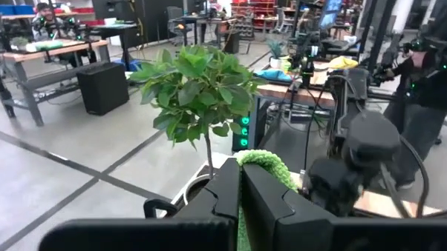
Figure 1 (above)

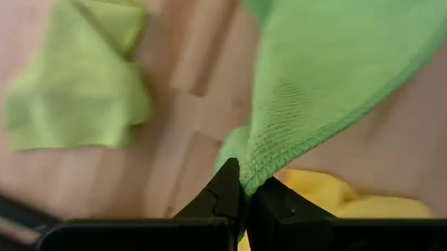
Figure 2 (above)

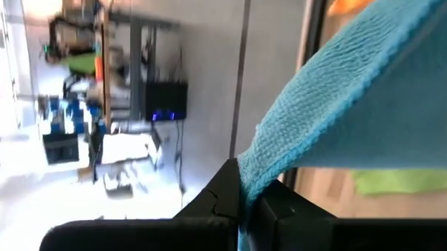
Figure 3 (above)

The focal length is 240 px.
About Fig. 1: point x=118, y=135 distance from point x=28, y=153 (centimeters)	85
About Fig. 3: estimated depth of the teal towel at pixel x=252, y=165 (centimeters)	8
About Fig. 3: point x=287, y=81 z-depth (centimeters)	166
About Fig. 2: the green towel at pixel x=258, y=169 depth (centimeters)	9
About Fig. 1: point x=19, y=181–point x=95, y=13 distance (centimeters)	310
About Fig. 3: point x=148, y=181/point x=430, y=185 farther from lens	point x=148, y=181
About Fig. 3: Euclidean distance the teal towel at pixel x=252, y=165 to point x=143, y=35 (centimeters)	323
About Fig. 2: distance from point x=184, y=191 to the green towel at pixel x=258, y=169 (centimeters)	24
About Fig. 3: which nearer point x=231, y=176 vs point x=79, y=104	point x=231, y=176
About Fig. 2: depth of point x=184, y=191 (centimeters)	31
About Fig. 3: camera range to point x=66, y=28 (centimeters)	281
